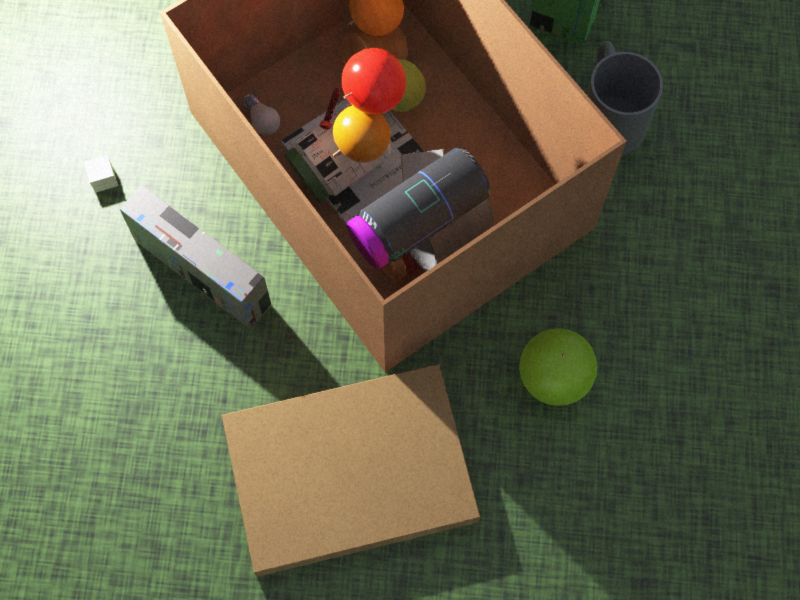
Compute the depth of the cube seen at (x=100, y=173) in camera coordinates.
4.9 feet.
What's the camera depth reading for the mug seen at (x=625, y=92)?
5.1 feet.
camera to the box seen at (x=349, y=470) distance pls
4.5 feet.
